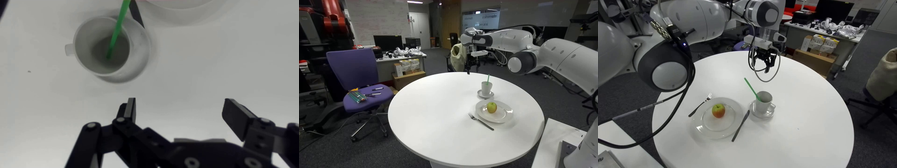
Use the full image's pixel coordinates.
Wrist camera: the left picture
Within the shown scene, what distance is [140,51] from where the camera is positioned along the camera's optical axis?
13.54 inches

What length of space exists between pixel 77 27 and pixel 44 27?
0.072 metres

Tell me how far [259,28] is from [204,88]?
0.168 meters

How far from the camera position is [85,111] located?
0.372 m

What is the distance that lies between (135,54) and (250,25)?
248 millimetres

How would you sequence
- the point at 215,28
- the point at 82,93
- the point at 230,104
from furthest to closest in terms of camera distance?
the point at 82,93, the point at 215,28, the point at 230,104

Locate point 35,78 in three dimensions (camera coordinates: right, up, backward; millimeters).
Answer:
(-253, 13, -364)

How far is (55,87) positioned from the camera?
366 mm

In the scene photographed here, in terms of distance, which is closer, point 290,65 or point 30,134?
point 290,65

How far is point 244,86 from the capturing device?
353 mm

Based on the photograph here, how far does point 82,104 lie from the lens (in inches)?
14.56

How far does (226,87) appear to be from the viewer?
0.354m

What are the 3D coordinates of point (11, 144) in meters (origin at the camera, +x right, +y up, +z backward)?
(-0.329, -0.148, -0.390)

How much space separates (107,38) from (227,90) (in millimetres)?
282

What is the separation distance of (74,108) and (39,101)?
0.267 feet

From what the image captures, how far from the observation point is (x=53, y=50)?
35.5cm

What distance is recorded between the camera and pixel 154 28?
343mm

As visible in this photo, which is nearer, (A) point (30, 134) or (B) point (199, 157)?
(B) point (199, 157)

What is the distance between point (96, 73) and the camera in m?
0.242

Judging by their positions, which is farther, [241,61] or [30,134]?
[30,134]

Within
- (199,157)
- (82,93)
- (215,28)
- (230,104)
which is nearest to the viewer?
(199,157)

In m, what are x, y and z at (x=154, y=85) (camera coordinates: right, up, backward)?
(0.017, -0.003, -0.359)
